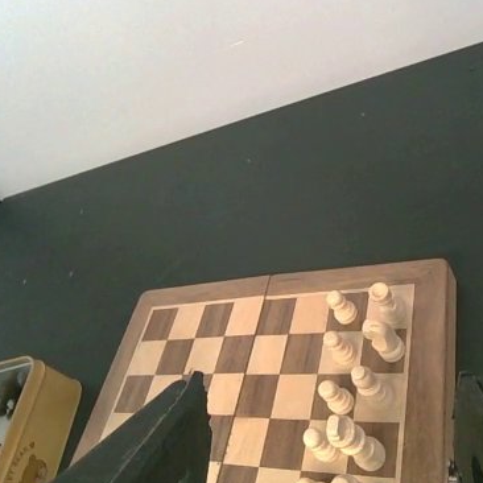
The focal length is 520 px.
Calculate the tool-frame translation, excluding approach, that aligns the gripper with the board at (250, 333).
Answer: Move the gripper 2.3 inches to the left and 6.8 inches down.
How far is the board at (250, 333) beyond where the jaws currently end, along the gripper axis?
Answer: Close to 9.6 inches.
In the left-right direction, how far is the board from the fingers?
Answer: I'd say 2.3 inches to the left.
